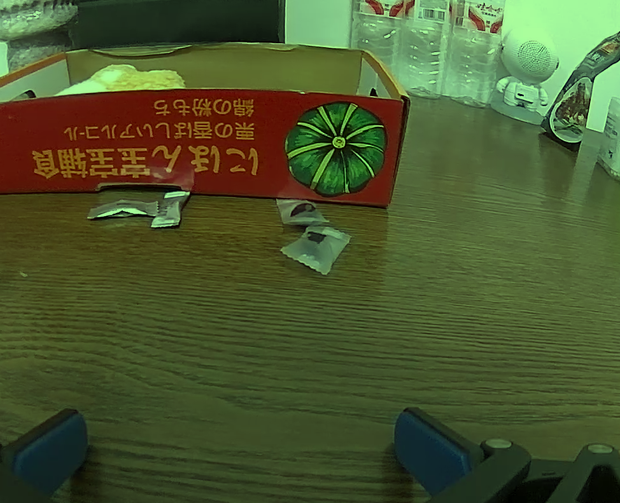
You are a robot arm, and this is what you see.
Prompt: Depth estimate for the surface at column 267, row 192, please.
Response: 29.6 centimeters

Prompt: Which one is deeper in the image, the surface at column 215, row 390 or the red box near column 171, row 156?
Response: The red box near column 171, row 156

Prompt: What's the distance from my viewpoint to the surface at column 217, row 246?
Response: 25.0 centimeters

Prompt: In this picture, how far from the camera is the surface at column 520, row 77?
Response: 58.6 centimeters

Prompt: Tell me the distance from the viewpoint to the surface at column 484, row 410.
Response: 16.9 centimeters

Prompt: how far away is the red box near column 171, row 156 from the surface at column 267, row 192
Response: 6.4 centimeters

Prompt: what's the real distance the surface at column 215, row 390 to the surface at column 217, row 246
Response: 10.0 centimeters

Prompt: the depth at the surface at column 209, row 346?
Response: 18.6 centimeters

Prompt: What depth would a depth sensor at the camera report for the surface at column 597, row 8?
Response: 55.1 centimeters

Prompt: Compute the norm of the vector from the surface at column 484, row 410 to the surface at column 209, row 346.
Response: 11.4 centimeters

